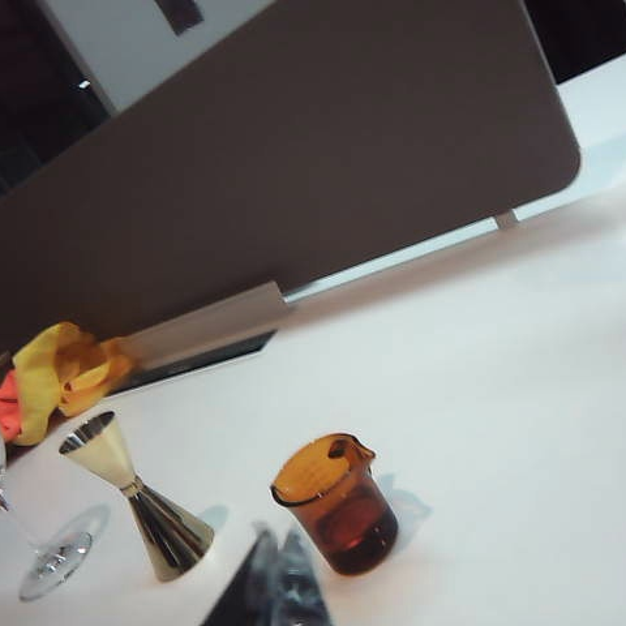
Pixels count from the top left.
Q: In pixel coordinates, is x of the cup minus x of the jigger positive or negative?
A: Positive.
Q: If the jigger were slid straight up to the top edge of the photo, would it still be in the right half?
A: No.
